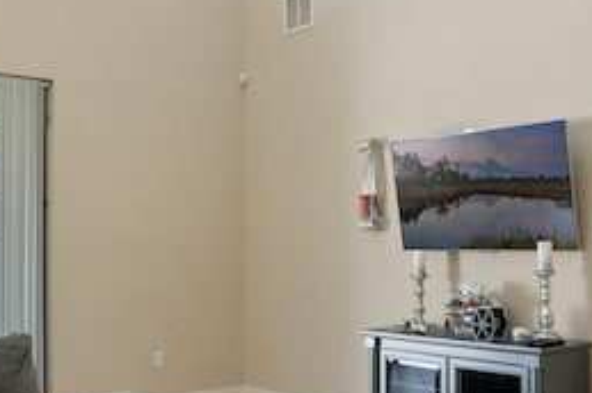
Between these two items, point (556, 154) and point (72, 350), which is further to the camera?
point (72, 350)

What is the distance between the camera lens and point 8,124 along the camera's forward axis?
582 cm

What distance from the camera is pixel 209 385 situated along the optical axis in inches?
261

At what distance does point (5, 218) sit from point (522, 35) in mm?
3619

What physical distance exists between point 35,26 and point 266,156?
200 centimetres

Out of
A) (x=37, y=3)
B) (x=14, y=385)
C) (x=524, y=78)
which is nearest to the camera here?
(x=14, y=385)

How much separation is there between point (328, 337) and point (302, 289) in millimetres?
445

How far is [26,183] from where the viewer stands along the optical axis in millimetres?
5837

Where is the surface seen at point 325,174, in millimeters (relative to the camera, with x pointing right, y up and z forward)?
(222, 156, 6176)

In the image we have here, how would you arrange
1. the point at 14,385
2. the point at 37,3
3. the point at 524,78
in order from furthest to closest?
1. the point at 37,3
2. the point at 524,78
3. the point at 14,385

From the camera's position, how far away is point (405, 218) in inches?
214

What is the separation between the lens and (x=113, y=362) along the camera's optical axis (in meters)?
6.09

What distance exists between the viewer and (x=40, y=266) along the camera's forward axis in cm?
584

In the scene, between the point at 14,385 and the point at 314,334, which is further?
the point at 314,334

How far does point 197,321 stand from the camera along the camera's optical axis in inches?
259

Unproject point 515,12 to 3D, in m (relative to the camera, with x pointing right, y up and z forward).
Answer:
(1.29, 1.08, 4.94)

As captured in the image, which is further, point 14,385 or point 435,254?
point 435,254

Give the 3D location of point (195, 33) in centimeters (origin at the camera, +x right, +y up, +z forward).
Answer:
(-81, 131, 673)

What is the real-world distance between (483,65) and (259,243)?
2487mm

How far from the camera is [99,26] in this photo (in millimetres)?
6198

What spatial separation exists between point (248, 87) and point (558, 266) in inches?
127

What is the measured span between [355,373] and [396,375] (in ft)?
2.89

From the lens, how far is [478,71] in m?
5.12
